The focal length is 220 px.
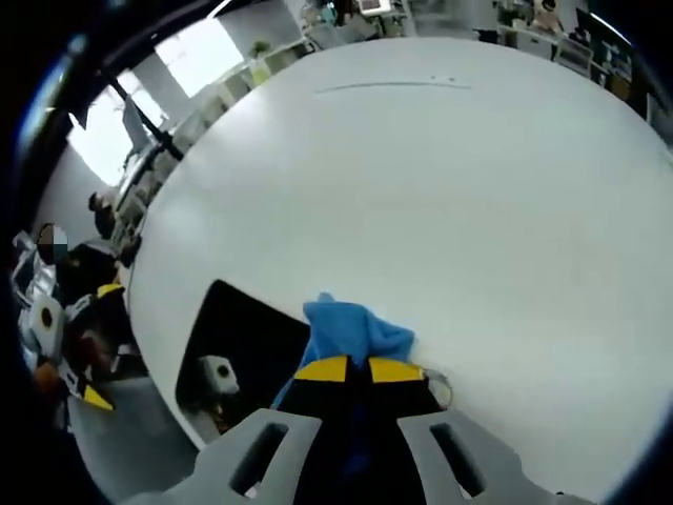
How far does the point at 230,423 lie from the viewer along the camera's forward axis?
12.6cm

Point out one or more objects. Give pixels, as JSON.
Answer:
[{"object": "window", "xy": [205, 52]}]

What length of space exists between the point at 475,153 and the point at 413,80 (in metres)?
0.24

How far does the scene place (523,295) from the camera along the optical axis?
11.4cm

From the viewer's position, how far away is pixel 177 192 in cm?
37.7

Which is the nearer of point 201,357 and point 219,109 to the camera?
point 201,357

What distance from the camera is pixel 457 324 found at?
0.402ft

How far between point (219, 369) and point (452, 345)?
18.5cm

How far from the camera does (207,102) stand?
3.07m

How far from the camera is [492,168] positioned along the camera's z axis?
0.538 feet

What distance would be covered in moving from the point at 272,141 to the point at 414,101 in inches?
8.76

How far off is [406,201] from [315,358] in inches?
5.36

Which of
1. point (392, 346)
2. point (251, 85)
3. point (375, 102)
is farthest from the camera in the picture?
point (251, 85)

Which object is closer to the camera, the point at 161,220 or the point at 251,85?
the point at 161,220

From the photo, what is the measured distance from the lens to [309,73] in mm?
485

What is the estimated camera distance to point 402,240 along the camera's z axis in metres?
0.16

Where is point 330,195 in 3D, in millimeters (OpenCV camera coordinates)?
(-17, -59, 203)

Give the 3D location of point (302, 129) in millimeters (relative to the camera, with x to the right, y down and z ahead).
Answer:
(-69, -191, 287)
